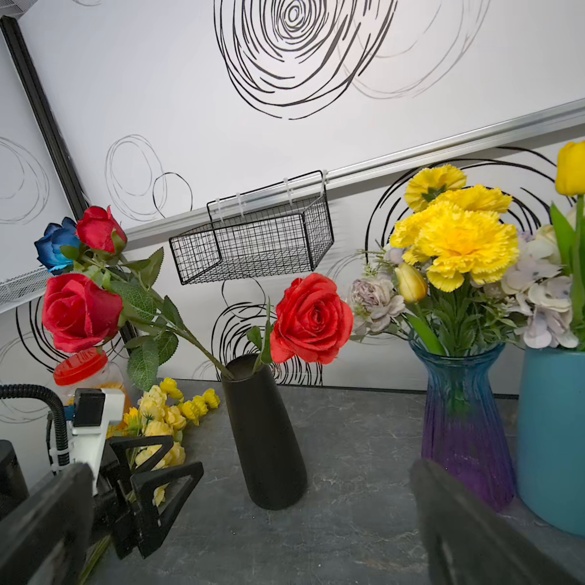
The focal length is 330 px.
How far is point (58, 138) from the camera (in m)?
0.866
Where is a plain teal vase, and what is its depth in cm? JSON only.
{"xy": [572, 445], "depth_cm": 33.9}
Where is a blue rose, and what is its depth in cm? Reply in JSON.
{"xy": [59, 234], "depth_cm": 40.2}
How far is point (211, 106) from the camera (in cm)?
67.1
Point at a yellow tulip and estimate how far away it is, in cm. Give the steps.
Pixel: (413, 287)
Endpoints: (397, 267), (421, 298)
Size in pixels = √((421 − 397)² + (298 − 267)²) = 39 px
Actual size ≈ 4.3 cm
Distance from the camera = focal length × actual size ÷ size in pixels = 330 × 4.3 ÷ 39 = 36.4 cm
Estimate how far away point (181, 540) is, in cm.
49.4
